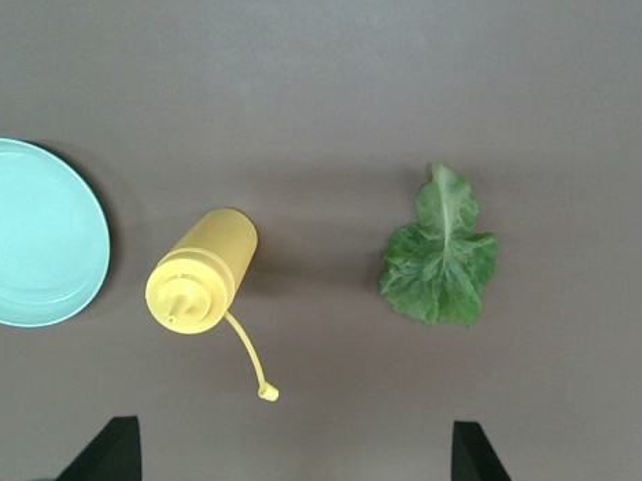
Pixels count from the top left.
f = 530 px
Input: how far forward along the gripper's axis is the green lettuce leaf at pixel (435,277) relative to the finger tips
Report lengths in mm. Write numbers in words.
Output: Three hundred seventy-eight millimetres.
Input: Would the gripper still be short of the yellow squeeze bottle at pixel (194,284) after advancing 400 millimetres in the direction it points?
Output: No.
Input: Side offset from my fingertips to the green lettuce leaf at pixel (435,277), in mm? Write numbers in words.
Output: One hundred fifteen millimetres right.
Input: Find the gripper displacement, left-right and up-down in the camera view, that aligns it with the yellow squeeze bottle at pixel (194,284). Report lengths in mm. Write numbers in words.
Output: Ninety-one millimetres left; one millimetre up.
